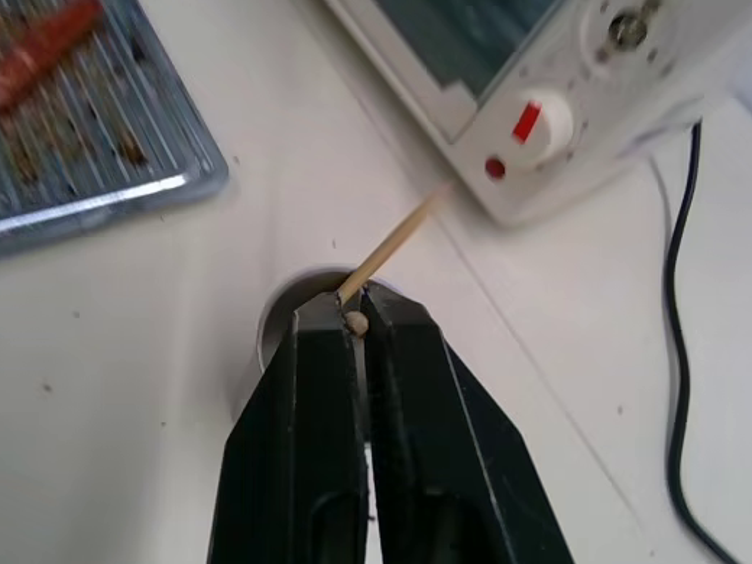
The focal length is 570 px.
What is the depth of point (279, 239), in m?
0.307
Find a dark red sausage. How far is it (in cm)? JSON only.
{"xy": [60, 32], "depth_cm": 30.6}
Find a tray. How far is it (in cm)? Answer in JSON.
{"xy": [110, 143], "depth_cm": 29.9}
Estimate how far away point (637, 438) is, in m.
0.313
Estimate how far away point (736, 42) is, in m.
0.217
